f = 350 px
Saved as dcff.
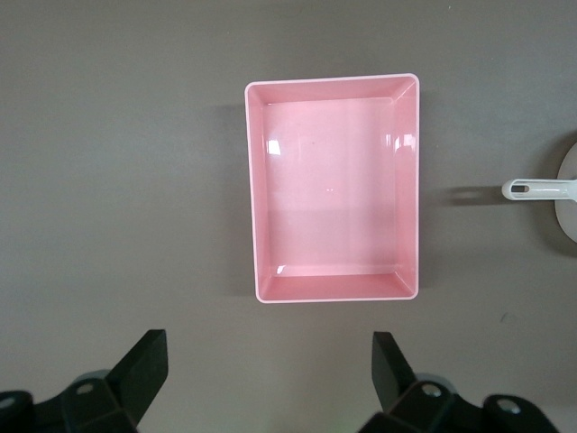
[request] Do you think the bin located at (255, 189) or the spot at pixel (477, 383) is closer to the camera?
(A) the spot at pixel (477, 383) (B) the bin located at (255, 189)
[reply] B
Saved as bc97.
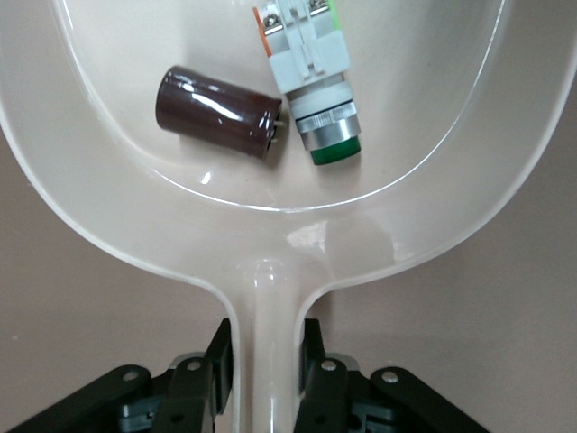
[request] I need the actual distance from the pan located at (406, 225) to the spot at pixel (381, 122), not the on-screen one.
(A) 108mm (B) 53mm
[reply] B
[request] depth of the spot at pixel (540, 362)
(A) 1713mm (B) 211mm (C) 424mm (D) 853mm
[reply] B
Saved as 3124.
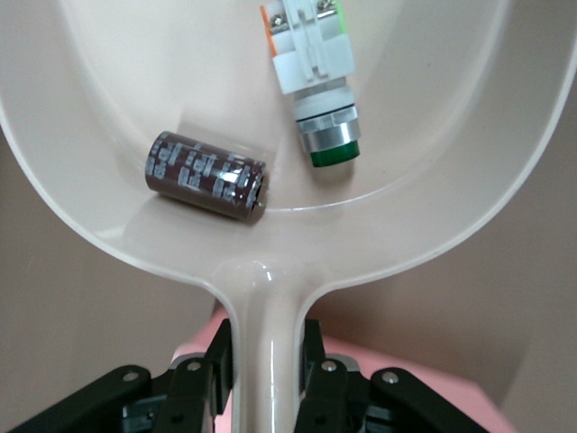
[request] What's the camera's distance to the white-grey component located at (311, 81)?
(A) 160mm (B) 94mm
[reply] A
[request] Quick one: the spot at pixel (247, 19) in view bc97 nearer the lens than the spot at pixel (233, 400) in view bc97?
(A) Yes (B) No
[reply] B
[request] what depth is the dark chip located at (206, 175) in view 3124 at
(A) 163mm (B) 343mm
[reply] A
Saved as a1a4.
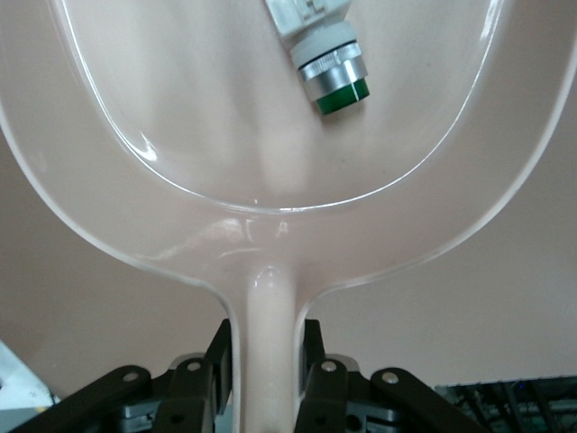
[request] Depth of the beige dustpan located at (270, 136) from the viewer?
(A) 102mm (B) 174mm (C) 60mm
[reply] B
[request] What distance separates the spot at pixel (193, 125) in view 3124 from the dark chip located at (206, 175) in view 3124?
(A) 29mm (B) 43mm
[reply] A
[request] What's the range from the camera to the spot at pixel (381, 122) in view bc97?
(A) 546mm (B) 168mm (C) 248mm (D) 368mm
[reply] B
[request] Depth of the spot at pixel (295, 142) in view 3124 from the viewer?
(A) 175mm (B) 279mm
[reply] A
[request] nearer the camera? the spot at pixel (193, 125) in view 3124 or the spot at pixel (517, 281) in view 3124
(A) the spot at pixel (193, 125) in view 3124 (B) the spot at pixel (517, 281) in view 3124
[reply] A
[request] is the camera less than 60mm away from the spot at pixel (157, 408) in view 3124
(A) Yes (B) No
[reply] B
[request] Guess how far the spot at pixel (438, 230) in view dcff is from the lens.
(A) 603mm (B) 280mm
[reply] A
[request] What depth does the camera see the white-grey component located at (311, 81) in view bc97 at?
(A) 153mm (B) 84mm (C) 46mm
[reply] A
